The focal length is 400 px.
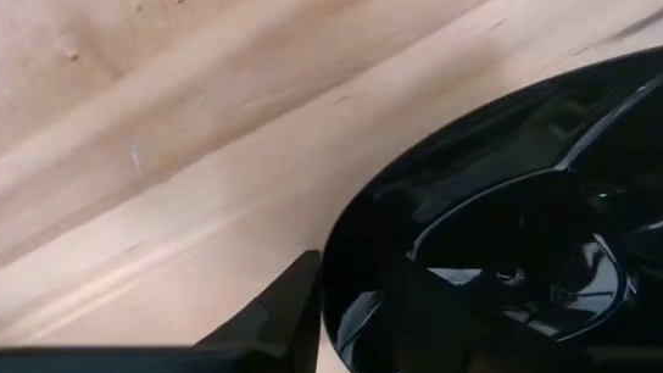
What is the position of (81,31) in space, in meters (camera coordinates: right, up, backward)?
(-0.052, 0.032, -0.080)

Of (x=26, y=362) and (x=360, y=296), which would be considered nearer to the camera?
(x=26, y=362)

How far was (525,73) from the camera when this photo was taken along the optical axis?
0.09m

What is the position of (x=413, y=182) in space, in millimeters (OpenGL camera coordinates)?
(17, 1, -84)

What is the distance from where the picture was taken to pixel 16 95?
83 millimetres

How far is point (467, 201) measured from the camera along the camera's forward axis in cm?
8.3

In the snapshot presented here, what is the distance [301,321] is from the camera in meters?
0.07

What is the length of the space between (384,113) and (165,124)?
5.0 centimetres

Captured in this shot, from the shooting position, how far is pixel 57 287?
0.10m

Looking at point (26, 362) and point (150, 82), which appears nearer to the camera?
point (26, 362)

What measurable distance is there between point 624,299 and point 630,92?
0.145 feet

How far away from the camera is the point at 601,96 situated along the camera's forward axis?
0.253 ft

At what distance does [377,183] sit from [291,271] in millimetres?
27

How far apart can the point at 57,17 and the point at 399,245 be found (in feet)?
0.28

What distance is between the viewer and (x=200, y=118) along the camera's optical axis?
89 mm

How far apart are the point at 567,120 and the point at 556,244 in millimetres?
26

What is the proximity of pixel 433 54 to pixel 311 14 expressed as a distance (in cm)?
2.8

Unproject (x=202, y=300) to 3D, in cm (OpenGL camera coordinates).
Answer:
(-3.5, -3.1, -10.4)

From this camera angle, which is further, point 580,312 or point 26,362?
point 580,312

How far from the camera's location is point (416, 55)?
0.09 m

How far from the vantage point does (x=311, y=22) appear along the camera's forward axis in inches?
3.33
